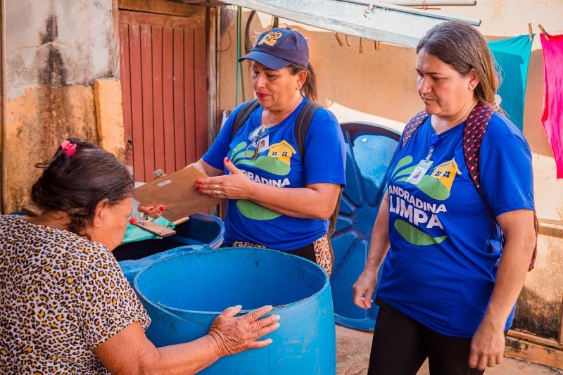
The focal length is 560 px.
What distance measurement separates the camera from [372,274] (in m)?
2.18

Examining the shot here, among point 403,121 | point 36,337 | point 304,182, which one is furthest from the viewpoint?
point 403,121

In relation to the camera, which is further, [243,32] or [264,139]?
[243,32]

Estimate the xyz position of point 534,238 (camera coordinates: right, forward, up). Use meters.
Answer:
(0.75, 1.65, -0.15)

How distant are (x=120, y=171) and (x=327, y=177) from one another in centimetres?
94

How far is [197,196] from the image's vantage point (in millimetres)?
2445

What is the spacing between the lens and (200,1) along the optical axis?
4562mm

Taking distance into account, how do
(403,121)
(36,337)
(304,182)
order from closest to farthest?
(36,337) → (304,182) → (403,121)

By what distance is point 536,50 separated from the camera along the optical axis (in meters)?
3.69

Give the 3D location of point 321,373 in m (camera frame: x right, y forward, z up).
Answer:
(0.13, 1.74, -0.58)

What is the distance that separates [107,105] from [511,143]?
2.55m

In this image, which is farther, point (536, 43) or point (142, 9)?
point (142, 9)

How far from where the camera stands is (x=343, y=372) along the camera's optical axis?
3752 millimetres

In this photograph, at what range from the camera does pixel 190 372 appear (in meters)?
1.54

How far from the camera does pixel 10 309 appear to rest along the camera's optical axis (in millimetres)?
1409

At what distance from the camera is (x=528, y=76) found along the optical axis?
147 inches

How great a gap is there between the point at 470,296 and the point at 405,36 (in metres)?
2.12

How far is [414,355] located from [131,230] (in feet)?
5.34

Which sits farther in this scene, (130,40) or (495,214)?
(130,40)

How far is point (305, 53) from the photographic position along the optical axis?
2.40 m

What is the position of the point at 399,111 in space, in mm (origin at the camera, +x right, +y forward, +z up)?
(903, 4254, 582)

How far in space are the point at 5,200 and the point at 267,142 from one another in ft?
5.43

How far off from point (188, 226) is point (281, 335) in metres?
1.82
